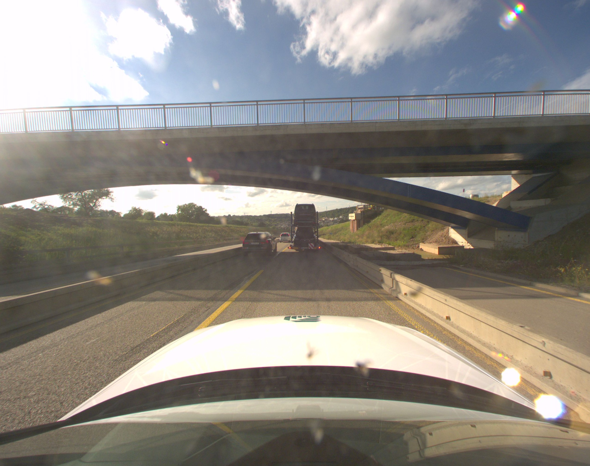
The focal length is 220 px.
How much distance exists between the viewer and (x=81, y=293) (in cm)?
469

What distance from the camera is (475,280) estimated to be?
6.53m

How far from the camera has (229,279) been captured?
7.24 m

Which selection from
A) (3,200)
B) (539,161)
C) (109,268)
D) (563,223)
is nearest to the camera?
(109,268)

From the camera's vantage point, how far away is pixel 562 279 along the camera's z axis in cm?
558

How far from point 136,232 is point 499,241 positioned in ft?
243

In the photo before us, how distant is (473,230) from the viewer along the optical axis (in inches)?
755

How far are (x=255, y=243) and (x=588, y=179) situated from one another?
77.6 ft

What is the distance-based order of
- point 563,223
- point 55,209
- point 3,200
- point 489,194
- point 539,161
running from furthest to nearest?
1. point 55,209
2. point 489,194
3. point 3,200
4. point 539,161
5. point 563,223

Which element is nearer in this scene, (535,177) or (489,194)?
(535,177)

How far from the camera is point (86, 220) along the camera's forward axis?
169 feet

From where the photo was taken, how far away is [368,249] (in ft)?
70.4

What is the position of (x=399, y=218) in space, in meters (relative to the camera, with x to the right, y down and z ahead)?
(14.55, -1.96, 31.99)

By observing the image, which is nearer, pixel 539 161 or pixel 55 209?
pixel 539 161

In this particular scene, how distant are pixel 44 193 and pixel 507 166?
4169cm

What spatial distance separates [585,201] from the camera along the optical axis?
14152 mm

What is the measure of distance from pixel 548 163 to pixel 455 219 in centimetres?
830

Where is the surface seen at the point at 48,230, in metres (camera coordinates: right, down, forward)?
(-46.62, -0.17, 41.05)

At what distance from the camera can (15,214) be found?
42475 millimetres

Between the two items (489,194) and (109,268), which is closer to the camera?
(109,268)

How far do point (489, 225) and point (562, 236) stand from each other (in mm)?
5938

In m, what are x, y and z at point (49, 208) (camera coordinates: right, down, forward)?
(-80.44, -7.39, 71.13)

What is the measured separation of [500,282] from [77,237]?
6215 cm
